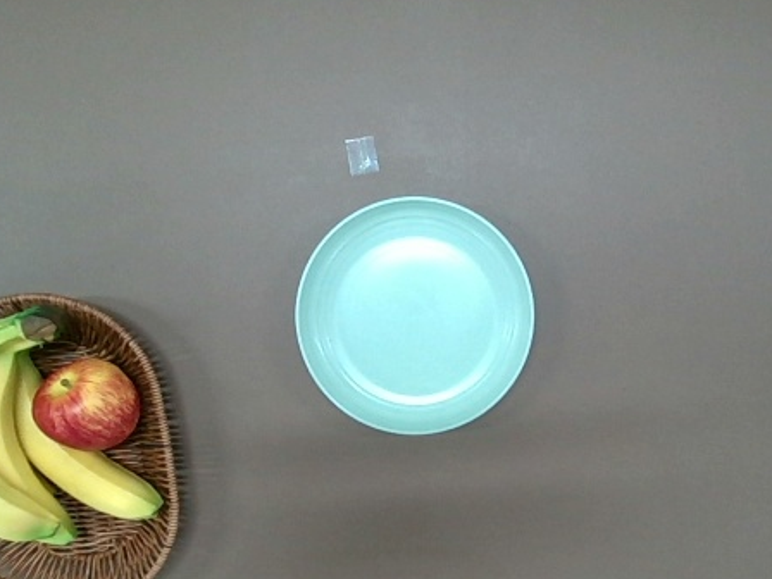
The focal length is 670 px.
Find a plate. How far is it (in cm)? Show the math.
Pixel: (412, 298)
Edges: (295, 315), (533, 315)
Size in pixels = 533 − 295 = 238 px
Real size ≈ 19.7 cm
Depth = focal length × real size / size in pixels = 670 × 19.7 / 238 = 55.5 cm
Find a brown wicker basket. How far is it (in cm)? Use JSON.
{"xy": [114, 557], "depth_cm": 59.7}
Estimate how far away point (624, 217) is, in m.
0.563
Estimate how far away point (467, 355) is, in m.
0.574
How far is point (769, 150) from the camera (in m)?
0.554
